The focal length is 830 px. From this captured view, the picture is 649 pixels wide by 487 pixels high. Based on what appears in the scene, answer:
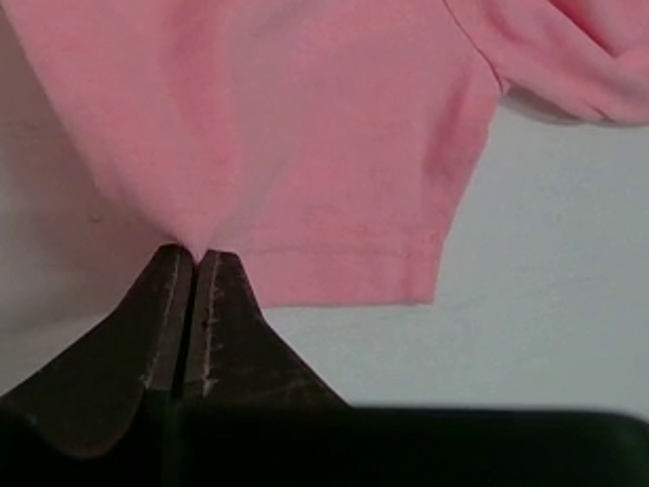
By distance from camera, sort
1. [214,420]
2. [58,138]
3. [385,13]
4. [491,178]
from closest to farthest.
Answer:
[214,420] → [58,138] → [385,13] → [491,178]

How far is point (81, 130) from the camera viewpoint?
17.3 cm

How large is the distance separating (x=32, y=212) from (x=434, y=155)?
0.118 metres

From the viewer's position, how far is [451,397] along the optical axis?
0.290 m

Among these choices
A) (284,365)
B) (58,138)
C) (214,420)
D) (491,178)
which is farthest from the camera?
(491,178)

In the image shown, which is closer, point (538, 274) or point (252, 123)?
point (252, 123)

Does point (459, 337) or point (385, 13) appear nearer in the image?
point (385, 13)

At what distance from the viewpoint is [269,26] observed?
0.203 metres

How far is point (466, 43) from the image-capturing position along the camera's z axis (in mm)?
250

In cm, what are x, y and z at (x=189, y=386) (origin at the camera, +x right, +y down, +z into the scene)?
(-1.4, 1.5, 8.6)

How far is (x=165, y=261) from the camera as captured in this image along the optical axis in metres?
0.133

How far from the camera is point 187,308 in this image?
0.370ft

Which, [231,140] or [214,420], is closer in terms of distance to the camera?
[214,420]

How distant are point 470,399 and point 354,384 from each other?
55mm

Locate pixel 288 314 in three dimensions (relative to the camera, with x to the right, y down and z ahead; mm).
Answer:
(-11, 20, 239)

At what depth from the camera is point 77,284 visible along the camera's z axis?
0.196 m

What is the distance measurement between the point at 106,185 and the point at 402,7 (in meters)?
0.103

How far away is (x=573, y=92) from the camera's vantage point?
0.289 metres

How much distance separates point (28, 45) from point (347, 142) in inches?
3.69

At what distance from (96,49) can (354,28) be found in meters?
0.077

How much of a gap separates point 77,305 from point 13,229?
0.083 feet

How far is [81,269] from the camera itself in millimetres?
196

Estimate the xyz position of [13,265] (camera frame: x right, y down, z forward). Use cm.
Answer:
(-7.1, 0.5, 18.5)
